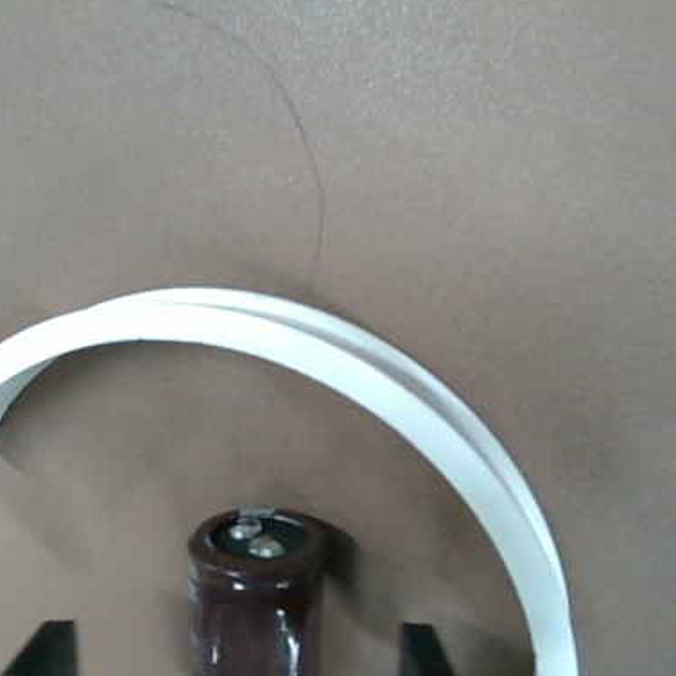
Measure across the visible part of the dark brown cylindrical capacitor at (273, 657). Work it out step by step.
Physical span: about 2.7 cm
Opposite edges: (196, 657), (320, 657)
Span in pixels = 320 - 196 = 124 px
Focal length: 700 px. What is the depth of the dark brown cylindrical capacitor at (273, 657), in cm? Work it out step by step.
Distance from the camera = focal length * physical span / span in pixels = 700 * 2.7 / 124 = 15.2 cm
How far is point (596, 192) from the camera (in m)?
0.125
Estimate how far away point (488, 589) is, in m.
0.154
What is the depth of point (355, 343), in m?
0.140
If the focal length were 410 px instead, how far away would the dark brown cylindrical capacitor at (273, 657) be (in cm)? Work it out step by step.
Distance from the camera = focal length * physical span / span in pixels = 410 * 2.7 / 124 = 8.9 cm
